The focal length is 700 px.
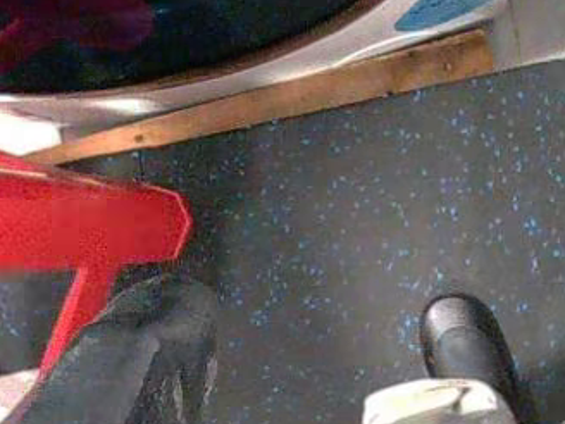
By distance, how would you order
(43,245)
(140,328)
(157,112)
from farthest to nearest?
(157,112) → (43,245) → (140,328)

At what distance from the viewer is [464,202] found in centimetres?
59.9

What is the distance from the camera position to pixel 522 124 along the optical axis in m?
0.59

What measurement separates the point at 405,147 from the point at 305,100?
124 mm

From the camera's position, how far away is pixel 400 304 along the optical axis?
609 mm

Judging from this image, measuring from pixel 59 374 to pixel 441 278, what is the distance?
1.832ft

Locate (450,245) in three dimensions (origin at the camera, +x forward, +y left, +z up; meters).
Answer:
(0.600, -0.147, -0.029)

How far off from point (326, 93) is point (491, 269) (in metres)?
0.23

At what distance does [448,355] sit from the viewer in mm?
564

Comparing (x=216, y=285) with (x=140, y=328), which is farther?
(x=216, y=285)

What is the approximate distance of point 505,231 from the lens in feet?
1.93

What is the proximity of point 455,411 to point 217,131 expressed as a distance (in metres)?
0.42

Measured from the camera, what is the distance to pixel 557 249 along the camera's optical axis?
0.58 m

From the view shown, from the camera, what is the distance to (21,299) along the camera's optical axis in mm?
710

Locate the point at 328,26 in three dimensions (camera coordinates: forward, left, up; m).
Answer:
(0.552, -0.036, 0.142)

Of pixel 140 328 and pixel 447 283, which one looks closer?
pixel 140 328

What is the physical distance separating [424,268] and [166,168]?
10.10 inches

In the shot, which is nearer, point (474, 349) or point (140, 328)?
point (140, 328)

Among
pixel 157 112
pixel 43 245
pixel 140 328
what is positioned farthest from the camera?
pixel 157 112

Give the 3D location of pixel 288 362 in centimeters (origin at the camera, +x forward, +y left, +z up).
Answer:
(63.2, -0.6, -13.8)

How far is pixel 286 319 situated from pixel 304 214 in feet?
0.32

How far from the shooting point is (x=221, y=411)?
643mm

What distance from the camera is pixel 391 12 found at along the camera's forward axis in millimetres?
571
